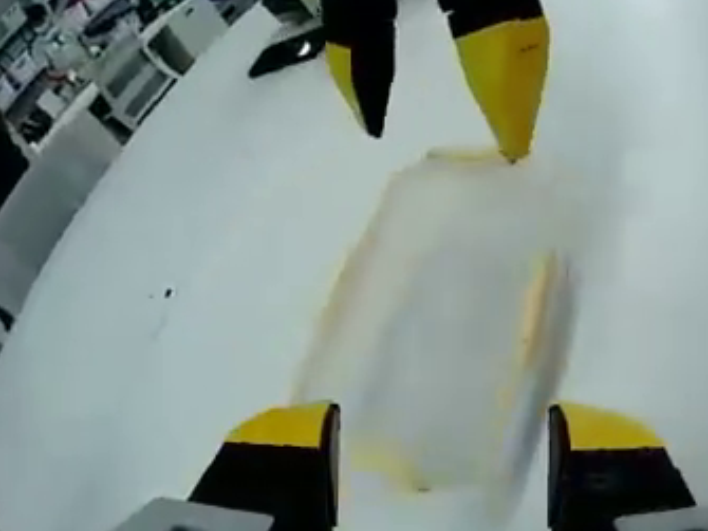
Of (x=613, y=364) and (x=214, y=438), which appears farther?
(x=214, y=438)

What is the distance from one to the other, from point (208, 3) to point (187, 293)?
3205 millimetres

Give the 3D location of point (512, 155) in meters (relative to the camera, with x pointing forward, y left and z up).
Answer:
(0.142, -0.054, 0.037)

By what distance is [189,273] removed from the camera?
1.529 ft

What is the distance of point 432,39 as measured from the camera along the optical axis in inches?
19.16

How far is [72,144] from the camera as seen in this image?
2.952 feet

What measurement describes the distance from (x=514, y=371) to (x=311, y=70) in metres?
0.52

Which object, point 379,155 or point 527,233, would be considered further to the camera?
point 379,155

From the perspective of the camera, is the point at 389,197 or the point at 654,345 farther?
the point at 389,197

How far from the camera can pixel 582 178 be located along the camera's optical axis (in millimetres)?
277

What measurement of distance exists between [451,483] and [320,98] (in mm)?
462

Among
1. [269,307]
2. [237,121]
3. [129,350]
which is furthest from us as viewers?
[237,121]

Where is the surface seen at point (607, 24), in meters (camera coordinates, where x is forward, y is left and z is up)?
(0.346, -0.248, 0.239)

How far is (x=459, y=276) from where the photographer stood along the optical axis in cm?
29.0

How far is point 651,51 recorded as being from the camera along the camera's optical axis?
297 millimetres

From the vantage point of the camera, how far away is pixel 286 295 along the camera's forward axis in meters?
0.37

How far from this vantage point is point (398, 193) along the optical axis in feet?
1.20

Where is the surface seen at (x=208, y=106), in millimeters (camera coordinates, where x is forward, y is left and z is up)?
(752, 277, 275)

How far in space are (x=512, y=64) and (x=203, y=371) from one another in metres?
0.35

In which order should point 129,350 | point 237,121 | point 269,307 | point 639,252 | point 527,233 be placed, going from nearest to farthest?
1. point 639,252
2. point 527,233
3. point 269,307
4. point 129,350
5. point 237,121

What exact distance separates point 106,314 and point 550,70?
1.954 ft

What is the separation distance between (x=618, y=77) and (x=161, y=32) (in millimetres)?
3197

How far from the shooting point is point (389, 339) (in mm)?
294
